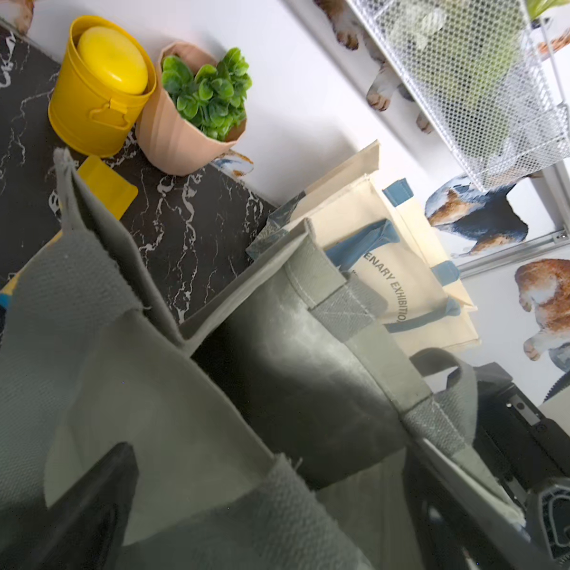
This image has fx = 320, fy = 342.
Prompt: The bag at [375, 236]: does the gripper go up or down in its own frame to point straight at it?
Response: down

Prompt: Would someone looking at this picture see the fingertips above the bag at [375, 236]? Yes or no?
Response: no

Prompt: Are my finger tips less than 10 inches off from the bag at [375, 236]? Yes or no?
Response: no

